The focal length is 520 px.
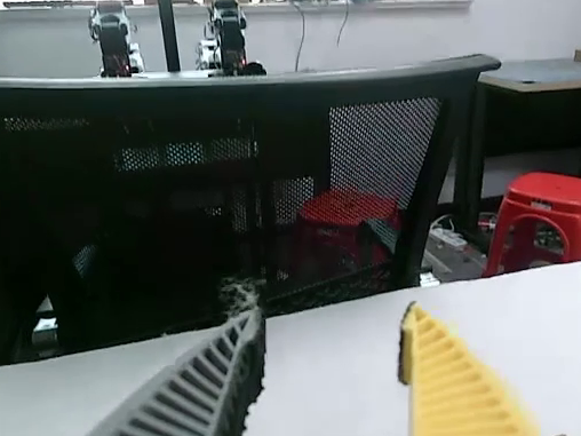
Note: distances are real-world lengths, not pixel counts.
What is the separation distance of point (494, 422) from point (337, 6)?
209.8 cm

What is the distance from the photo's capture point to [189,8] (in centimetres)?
192.7

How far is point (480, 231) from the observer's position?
6.991ft

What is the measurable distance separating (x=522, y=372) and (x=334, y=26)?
1865 millimetres

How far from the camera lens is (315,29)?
201.9 cm

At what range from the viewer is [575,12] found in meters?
2.127

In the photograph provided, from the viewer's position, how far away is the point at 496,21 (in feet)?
6.897

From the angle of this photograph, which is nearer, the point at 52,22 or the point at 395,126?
the point at 395,126

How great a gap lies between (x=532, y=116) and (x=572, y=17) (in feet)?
1.790

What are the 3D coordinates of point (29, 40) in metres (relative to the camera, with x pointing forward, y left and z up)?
(1.809, 0.898, 0.609)

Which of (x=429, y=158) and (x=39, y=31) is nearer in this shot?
(x=429, y=158)

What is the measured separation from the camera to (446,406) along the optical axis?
0.095 metres

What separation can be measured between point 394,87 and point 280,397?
0.945 ft

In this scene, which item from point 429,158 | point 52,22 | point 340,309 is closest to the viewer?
point 340,309

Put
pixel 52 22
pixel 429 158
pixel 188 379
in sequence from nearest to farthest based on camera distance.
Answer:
pixel 188 379 < pixel 429 158 < pixel 52 22

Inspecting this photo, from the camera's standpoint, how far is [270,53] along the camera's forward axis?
2033mm

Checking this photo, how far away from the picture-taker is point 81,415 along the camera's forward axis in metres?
0.359

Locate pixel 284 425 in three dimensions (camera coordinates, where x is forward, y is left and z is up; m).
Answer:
(0.339, 0.004, -0.136)

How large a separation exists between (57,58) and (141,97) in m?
1.641

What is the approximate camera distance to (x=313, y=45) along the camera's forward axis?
2039 mm

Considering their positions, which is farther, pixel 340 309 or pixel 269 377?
pixel 340 309

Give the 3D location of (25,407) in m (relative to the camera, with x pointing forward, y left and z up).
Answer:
(0.369, 0.186, -0.134)

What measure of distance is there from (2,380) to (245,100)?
29.1 cm
